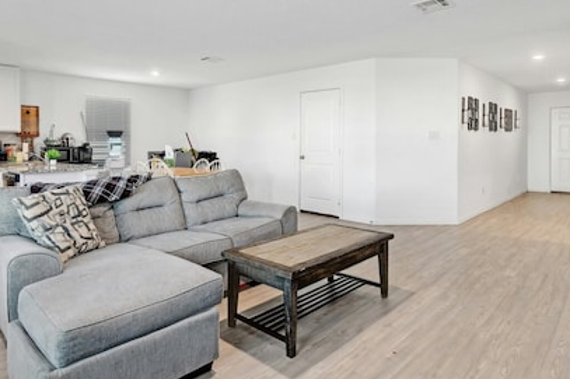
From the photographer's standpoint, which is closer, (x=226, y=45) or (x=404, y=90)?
(x=226, y=45)

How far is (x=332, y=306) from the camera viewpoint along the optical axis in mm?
2998

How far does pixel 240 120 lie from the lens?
25.1 ft

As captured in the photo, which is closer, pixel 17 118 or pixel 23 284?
pixel 23 284

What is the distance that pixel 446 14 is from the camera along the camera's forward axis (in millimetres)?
3607

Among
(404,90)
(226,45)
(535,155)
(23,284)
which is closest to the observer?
(23,284)

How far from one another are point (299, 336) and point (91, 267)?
1.31m

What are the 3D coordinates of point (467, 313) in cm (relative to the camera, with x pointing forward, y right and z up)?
(290, 128, -86)

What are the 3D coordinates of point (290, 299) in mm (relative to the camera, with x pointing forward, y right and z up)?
(2272, 29, -608)

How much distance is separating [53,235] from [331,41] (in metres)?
3.55

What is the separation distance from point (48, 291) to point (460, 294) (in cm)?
286

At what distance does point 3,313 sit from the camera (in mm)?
2306

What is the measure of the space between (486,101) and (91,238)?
6.47 meters

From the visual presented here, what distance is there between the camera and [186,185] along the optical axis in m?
3.57

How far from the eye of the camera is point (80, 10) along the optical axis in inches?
136

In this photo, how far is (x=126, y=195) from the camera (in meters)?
3.07

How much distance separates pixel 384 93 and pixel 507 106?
144 inches

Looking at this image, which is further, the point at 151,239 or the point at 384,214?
the point at 384,214

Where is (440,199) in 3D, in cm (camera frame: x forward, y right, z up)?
(578, 223, -12)

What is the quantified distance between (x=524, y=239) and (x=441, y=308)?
2.67m

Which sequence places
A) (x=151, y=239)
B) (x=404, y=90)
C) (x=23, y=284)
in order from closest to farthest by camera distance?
(x=23, y=284)
(x=151, y=239)
(x=404, y=90)

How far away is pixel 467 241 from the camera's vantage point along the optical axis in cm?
487

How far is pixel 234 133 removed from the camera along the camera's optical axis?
781 centimetres
